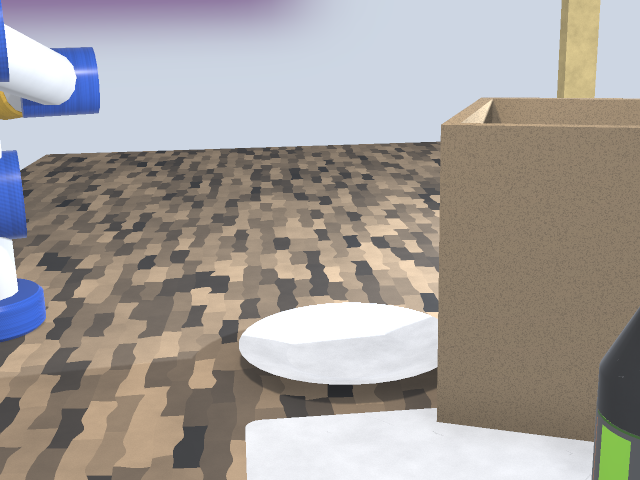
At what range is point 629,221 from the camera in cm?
53.8

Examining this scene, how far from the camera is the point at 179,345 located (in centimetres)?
77.7

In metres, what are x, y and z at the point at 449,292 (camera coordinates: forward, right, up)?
(0.589, 0.092, -0.037)

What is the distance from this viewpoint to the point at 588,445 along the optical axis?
0.578m

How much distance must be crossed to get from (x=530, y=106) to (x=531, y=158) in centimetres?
19.0

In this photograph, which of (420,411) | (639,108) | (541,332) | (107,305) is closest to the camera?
(541,332)

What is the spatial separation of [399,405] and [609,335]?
17.1 cm

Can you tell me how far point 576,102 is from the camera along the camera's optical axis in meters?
0.709

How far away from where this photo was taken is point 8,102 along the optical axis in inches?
43.00

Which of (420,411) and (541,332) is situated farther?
(420,411)

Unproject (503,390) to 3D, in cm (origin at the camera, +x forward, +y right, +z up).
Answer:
(59.4, 13.1, -10.8)

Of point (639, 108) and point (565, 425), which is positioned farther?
point (639, 108)

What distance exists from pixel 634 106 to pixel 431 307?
0.943ft

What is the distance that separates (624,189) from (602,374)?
0.193 meters

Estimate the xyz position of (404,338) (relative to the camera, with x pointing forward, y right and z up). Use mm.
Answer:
(765, 78, -91)

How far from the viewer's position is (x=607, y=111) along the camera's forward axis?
703 mm

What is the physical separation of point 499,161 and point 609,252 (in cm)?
9.3

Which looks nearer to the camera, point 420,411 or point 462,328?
point 462,328

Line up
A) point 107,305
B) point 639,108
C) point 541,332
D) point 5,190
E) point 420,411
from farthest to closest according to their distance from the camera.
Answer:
point 107,305, point 5,190, point 639,108, point 420,411, point 541,332

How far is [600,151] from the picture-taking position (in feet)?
1.748

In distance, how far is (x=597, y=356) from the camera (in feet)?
1.859

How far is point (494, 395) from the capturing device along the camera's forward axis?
59.7 centimetres

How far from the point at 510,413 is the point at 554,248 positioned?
12.7cm
